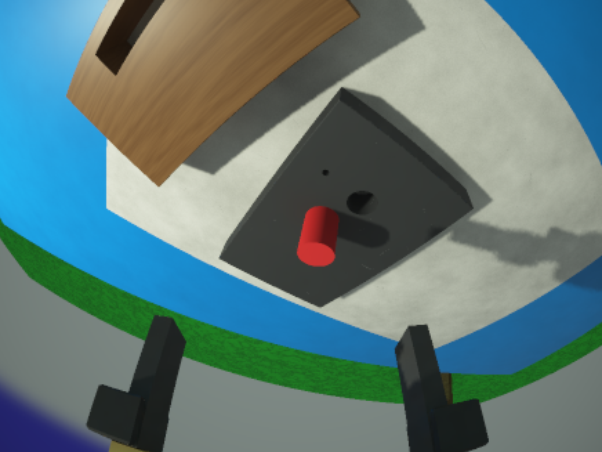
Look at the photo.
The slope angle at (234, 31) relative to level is 0°.
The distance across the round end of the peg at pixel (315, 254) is 2.4 centimetres.
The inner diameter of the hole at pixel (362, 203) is 2.1 centimetres.
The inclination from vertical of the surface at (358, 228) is 90°.
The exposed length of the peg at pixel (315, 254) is 3.3 centimetres.
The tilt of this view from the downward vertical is 47°.
